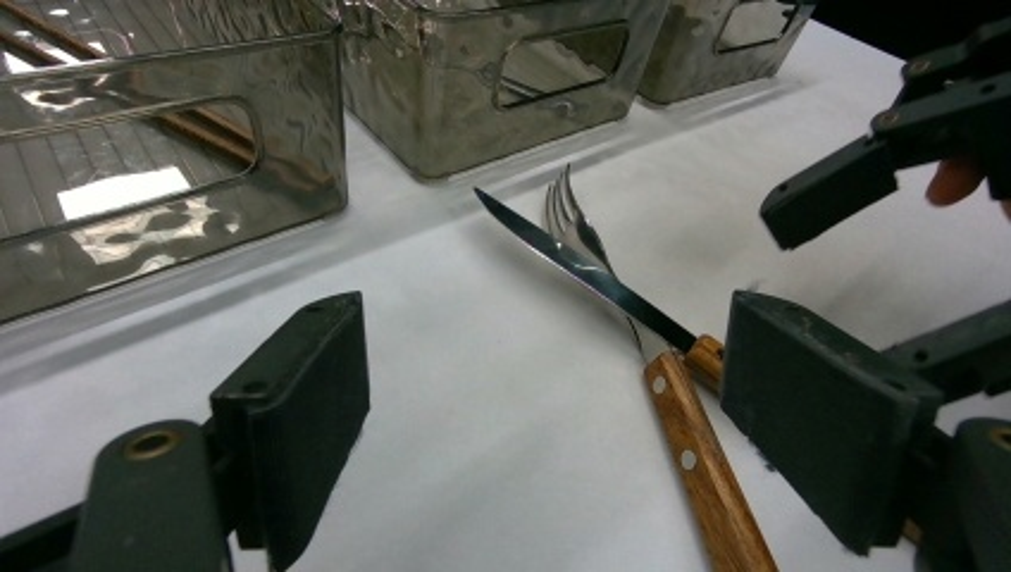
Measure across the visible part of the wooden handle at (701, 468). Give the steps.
Actual span ≈ 1.3 cm
Edges: (682, 478), (723, 459)
Span in the image = √((723 − 682)² + (478 − 459)²) = 45 px
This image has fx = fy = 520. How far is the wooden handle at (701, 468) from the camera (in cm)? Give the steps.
Distance from the camera = focal length × actual span ÷ span in the image = 520 × 1.3 ÷ 45 = 15.0 cm
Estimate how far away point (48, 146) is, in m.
0.22
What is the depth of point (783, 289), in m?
0.23
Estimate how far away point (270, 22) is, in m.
0.21
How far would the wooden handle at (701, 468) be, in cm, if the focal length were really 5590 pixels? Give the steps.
Distance from the camera = focal length × actual span ÷ span in the image = 5590 × 1.3 ÷ 45 = 161.5 cm
